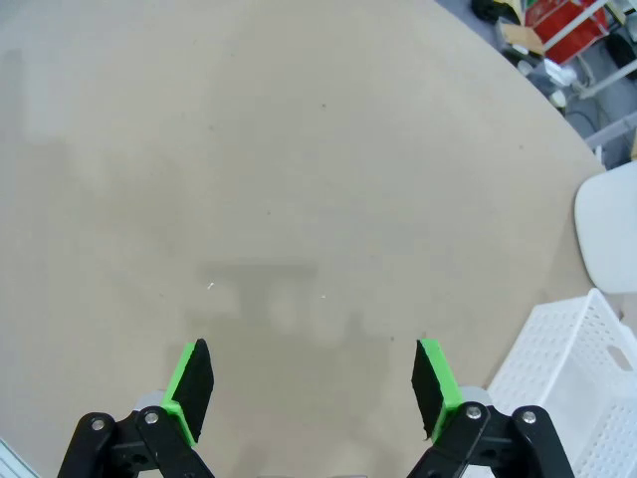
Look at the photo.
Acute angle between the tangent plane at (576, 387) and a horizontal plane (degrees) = 0
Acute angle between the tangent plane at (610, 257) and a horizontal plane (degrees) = 88
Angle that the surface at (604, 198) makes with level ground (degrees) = 88
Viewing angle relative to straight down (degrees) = 14
